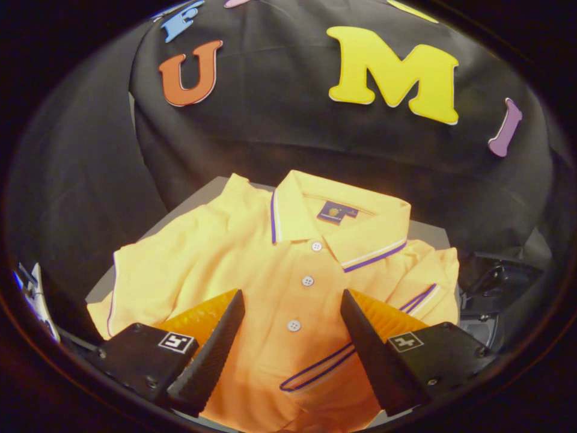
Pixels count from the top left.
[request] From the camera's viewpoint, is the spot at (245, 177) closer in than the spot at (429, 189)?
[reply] No.
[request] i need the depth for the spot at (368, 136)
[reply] 18.6 in.
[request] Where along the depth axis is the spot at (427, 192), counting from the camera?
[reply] 21.3 in.
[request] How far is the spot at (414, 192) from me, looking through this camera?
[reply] 22.2 in.
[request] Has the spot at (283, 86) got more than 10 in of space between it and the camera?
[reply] Yes.
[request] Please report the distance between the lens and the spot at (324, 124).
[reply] 19.0 in.
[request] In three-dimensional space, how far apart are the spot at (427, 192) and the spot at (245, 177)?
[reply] 26.6 in.
